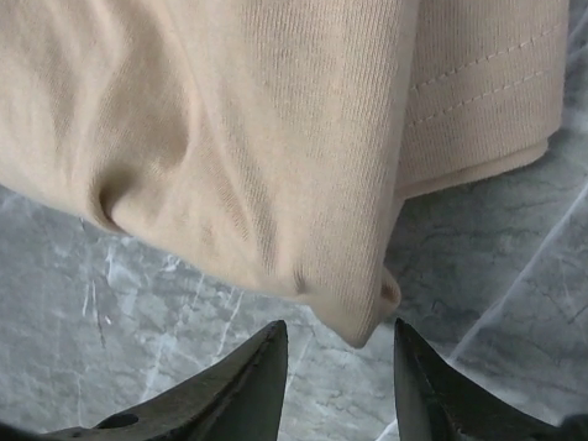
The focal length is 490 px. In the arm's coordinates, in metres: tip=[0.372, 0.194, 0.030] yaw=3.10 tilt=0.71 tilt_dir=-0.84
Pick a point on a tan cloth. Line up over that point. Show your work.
Tan cloth: at (251, 126)
Spot straight below the gripper: (363, 313)
Offset right in the image ≈ -0.007 m
Offset up in the image ≈ 0.063 m
Image right, in the arm's axes = (cos(yaw), sin(yaw)) = (cos(3.10), sin(3.10)) = (-0.999, 0.042)
Image up, in the arm's axes = (-sin(yaw), cos(yaw)) = (-0.042, -0.999)
Move = offset right × image right + offset up × image up = -0.007 × (-0.999, 0.042) + 0.063 × (-0.042, -0.999) = (0.004, -0.063) m
Target = tip + move = (0.372, 0.194) + (0.004, -0.063) = (0.376, 0.131) m
Length of the move = √(0.004² + (-0.063)²) = 0.063 m
Already lined up (within 0.02 m)? 0.063 ≥ 0.02, so no
